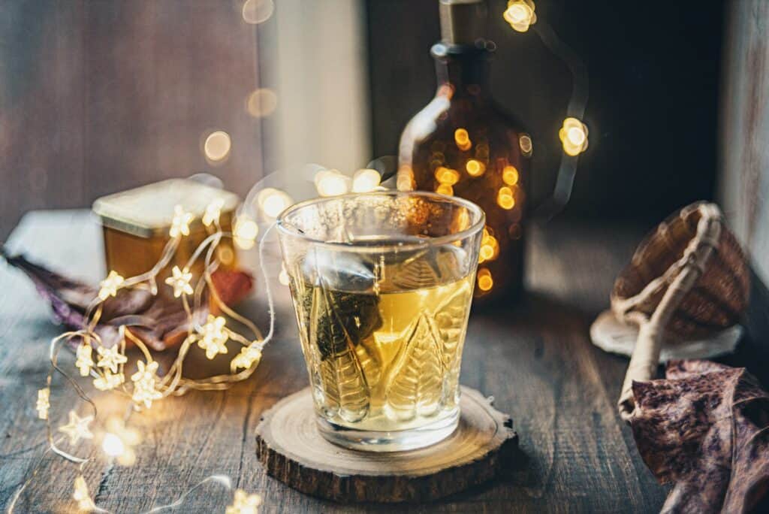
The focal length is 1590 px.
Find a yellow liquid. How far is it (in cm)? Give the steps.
Location: (384, 352)
Opposite edges: (305, 355), (461, 348)
Span in the image = √((461 − 305)² + (355 − 348)²) = 156 px
Actual span ≈ 6.3 cm
Distance from the camera = focal length × actual span / span in the image = 1590 × 6.3 / 156 = 64.2 cm
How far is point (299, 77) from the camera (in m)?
1.048
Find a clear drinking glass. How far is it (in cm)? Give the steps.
Location: (384, 312)
Opposite edges: (379, 194), (388, 450)
Span in the image = √((388 − 379)² + (450 − 194)²) = 256 px
Actual span ≈ 10.3 cm
Distance from the camera = focal length × actual span / span in the image = 1590 × 10.3 / 256 = 64.0 cm
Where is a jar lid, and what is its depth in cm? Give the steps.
Location: (158, 204)
Opposite edges: (94, 213), (236, 195)
Span in the image = √((236 − 94)² + (213 − 195)²) = 143 px
Actual span ≈ 7.3 cm
Distance from the camera = focal length × actual span / span in the image = 1590 × 7.3 / 143 = 81.2 cm
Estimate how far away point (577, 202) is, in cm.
95.4
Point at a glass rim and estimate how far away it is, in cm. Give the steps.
Location: (384, 247)
Opposite edges: (275, 224), (484, 221)
Span in the image = √((484 − 275)² + (224 − 221)²) = 209 px
Actual span ≈ 8.3 cm
Distance from the camera = focal length × actual span / span in the image = 1590 × 8.3 / 209 = 63.1 cm
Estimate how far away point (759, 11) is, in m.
0.825
